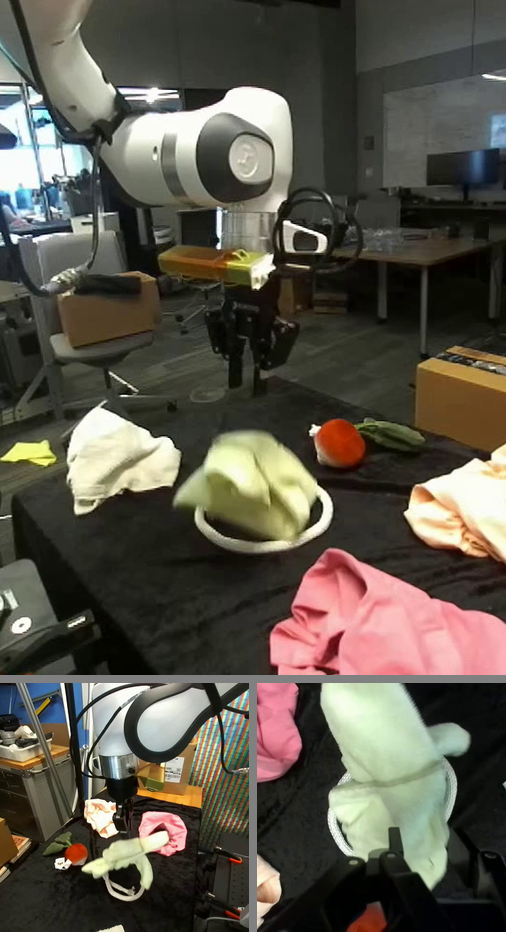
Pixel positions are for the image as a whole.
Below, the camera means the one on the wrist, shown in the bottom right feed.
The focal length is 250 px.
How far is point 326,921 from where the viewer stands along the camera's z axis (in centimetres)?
8.8

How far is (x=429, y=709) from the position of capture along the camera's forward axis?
1.124ft

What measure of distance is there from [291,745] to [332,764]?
0.06 m

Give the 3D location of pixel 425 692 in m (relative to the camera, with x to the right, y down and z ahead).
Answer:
(0.058, -0.152, 0.338)

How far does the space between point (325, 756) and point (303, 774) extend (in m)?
0.04

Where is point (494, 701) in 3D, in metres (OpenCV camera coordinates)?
(0.153, -0.144, 0.344)

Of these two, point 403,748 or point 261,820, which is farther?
point 261,820

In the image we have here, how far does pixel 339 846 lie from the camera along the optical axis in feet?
1.20

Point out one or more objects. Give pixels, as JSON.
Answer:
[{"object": "white braided-cord ring", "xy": [452, 788]}]

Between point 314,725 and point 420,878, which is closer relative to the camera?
point 420,878

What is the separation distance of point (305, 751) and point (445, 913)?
313mm

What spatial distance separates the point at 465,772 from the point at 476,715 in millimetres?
77

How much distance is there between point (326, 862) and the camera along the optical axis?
0.38 m

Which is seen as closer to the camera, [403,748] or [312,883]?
[403,748]

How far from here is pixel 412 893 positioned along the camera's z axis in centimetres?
9.2

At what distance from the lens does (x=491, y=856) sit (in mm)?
126

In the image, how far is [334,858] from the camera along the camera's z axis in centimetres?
37.8

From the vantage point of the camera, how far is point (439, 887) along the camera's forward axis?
0.40 meters
